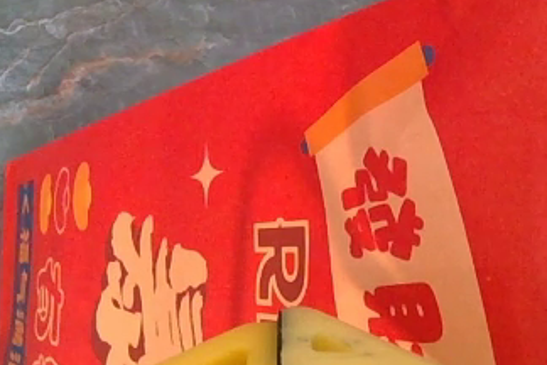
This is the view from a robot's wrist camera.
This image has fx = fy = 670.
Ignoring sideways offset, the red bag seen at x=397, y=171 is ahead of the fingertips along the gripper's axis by 17 mm.
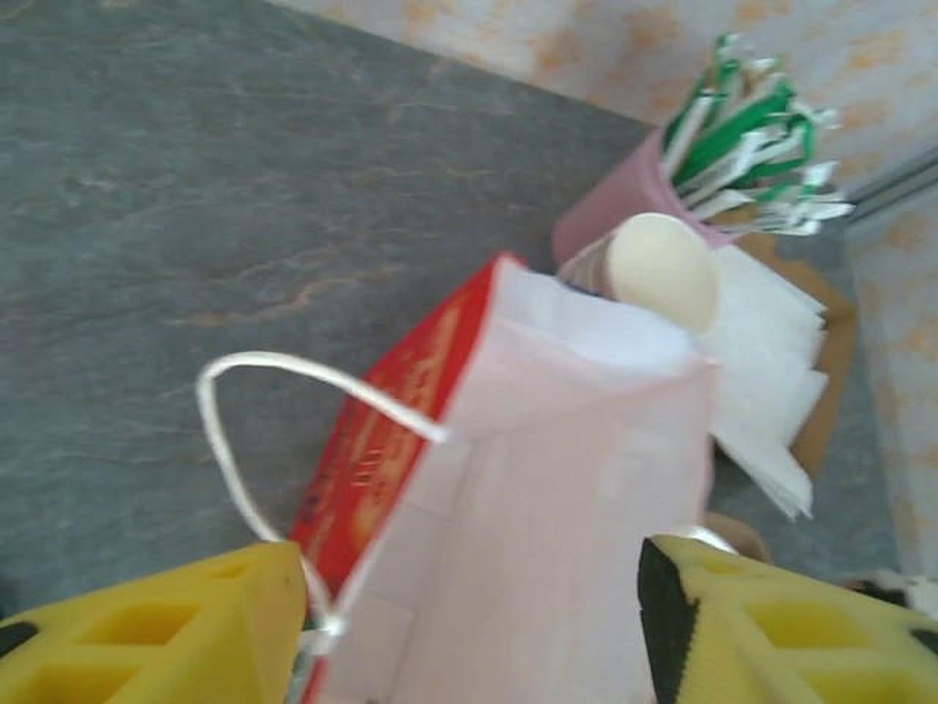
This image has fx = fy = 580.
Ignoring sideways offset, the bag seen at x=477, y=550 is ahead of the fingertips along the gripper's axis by 217 mm.
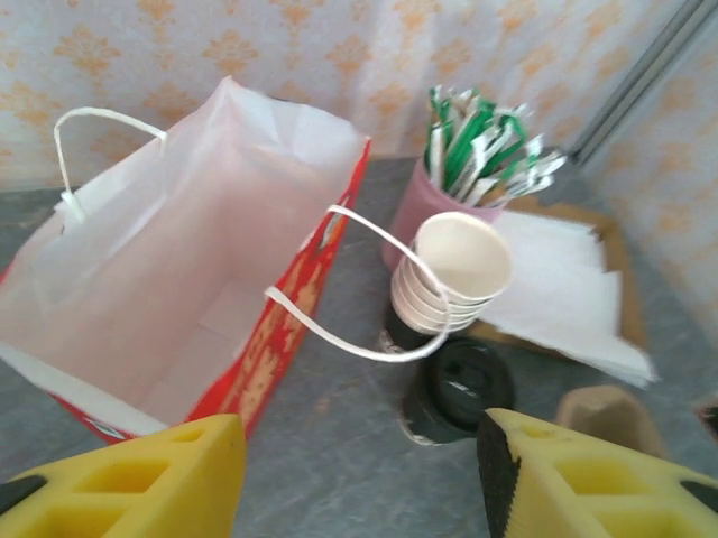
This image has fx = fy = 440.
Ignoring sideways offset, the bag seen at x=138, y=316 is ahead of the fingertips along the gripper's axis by 214 mm.
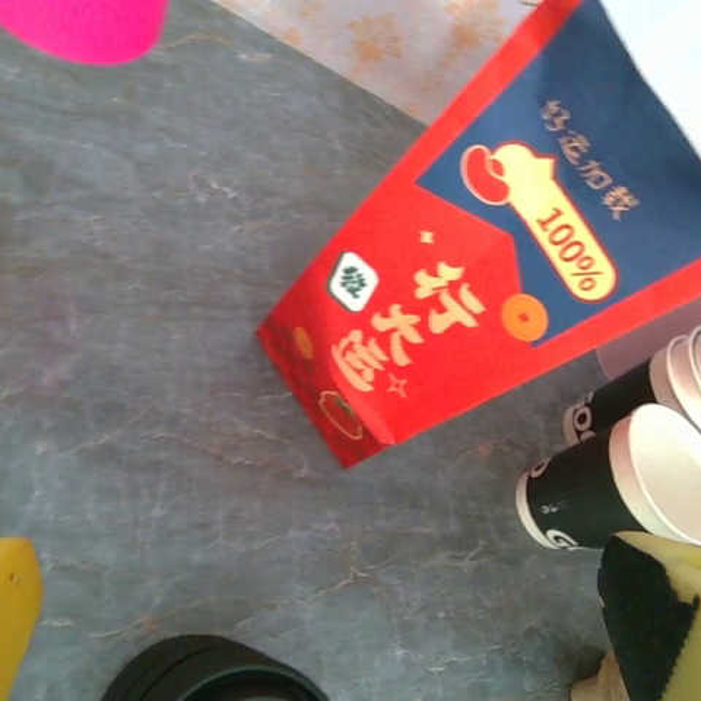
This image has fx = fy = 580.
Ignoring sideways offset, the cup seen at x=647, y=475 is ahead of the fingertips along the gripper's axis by 223 mm.
